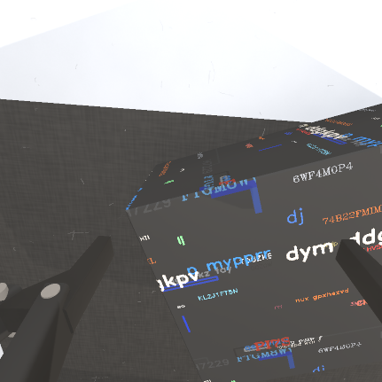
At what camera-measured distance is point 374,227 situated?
0.10 meters

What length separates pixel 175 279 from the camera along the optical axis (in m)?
0.12

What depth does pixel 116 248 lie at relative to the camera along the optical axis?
21.1 cm

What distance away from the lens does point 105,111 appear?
0.17m

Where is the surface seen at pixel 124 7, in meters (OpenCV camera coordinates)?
(-0.040, -0.112, 0.140)

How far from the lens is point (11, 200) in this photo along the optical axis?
0.647ft

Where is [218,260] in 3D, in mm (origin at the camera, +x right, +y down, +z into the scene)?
(14, 35, 117)

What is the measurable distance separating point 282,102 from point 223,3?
0.07m

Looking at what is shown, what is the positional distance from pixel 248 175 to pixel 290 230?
0.112 feet

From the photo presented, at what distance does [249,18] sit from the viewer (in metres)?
0.14

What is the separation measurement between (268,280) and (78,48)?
0.596 feet

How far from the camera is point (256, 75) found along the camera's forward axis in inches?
5.88

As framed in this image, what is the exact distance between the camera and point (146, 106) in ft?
0.53

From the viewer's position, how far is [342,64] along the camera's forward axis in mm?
143

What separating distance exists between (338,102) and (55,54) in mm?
193

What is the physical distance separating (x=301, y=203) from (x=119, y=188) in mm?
136

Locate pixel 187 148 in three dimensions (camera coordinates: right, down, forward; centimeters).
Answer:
(-0.2, -3.2, 17.1)
